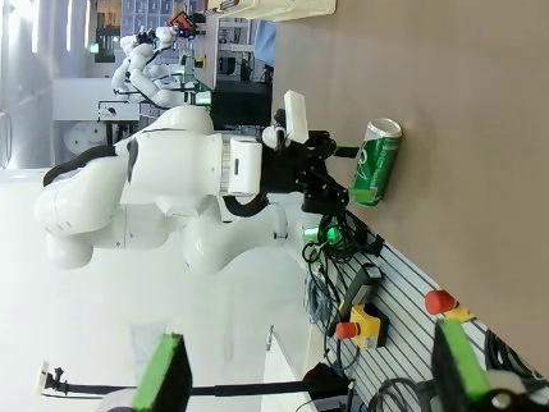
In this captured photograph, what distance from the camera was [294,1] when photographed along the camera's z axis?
833 millimetres

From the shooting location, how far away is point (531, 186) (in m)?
0.433

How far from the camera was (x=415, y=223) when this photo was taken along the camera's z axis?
25.67 inches

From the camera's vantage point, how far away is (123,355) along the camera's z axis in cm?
206.2

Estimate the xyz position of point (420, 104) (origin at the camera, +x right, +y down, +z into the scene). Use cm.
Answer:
(20.6, -14.3, 62.0)

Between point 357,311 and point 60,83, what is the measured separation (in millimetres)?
5403

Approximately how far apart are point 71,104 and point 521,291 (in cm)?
578.5

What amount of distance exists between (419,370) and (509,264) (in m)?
0.455

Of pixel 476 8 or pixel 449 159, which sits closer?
pixel 476 8

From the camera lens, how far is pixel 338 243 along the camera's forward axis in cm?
109.7

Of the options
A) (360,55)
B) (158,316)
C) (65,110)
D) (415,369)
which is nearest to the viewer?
(360,55)

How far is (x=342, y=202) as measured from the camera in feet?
2.174

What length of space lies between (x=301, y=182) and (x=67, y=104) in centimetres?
549.1

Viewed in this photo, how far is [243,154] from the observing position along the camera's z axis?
23.83 inches

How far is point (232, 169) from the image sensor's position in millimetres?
616

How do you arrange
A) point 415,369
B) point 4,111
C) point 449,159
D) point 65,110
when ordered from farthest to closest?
1. point 65,110
2. point 4,111
3. point 415,369
4. point 449,159

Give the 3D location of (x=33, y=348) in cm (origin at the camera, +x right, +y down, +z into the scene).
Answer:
(-115.8, 69.5, 195.7)

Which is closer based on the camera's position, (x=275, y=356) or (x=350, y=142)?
(x=350, y=142)

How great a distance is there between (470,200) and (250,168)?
28.4 centimetres

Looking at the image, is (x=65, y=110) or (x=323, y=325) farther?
(x=65, y=110)

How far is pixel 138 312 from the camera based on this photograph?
79.97 inches

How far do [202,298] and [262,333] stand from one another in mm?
357

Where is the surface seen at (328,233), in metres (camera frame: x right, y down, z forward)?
(0.128, 0.066, 1.102)
